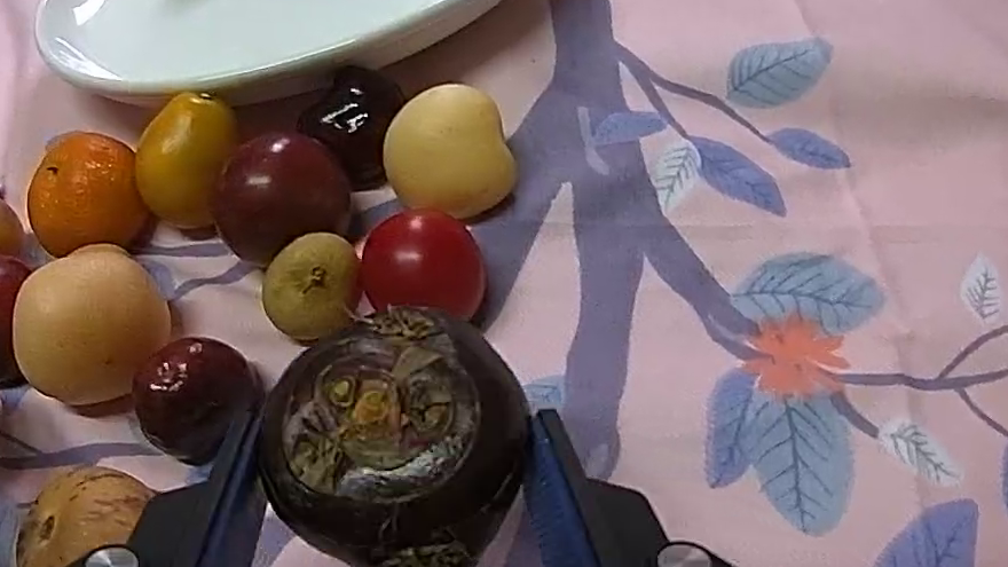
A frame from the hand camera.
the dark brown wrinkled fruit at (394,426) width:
42 millimeters
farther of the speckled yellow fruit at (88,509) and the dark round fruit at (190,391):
the dark round fruit
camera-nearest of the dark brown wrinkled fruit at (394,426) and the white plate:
the dark brown wrinkled fruit
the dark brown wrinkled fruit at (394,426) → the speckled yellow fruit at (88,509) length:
81 millimeters
